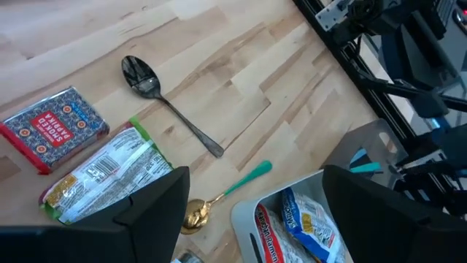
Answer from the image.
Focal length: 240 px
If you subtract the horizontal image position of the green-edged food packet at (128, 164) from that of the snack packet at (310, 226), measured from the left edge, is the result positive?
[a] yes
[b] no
a
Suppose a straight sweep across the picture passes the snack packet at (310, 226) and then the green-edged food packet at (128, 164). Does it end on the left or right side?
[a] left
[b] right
a
